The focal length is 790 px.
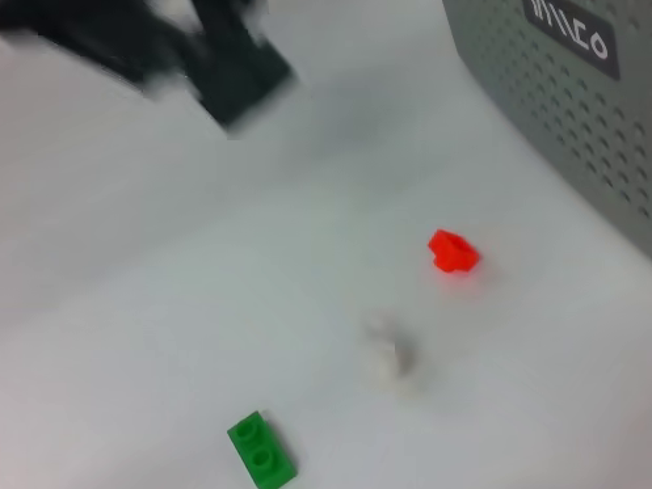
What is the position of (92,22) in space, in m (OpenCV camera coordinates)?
(-0.081, -0.077, 0.276)

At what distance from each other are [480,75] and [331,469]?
0.687 feet

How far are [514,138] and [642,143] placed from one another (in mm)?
126

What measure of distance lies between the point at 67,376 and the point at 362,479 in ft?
0.564

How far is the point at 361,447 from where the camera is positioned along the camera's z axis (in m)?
0.316

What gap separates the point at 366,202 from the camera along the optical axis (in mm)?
399

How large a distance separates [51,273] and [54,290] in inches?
0.60

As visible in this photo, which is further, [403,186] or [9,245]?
[9,245]

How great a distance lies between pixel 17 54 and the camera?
0.641 meters

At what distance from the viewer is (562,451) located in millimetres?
287

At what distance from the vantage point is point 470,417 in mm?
307

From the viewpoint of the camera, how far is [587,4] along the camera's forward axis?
0.819 ft

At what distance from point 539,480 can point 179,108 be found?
0.333m

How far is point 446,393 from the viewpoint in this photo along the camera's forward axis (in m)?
0.317

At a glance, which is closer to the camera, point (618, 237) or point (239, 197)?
point (618, 237)

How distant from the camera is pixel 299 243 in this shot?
1.308 feet

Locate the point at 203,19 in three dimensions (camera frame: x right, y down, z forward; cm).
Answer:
(-4.5, -8.4, 29.8)

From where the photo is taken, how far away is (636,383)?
292 mm

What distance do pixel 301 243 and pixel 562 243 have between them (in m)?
0.127

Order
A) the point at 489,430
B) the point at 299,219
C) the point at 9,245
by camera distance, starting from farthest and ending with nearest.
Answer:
the point at 9,245 > the point at 299,219 > the point at 489,430

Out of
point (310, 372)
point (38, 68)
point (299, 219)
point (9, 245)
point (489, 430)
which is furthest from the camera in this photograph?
point (38, 68)

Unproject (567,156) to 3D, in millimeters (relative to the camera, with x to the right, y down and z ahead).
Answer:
(100, -37, 334)

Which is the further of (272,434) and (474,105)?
(474,105)
